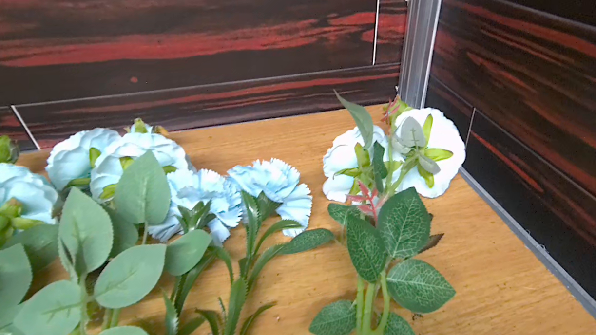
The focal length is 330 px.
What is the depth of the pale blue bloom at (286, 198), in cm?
27.2
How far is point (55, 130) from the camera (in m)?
0.405
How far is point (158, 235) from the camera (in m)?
0.257
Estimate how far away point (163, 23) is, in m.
0.374
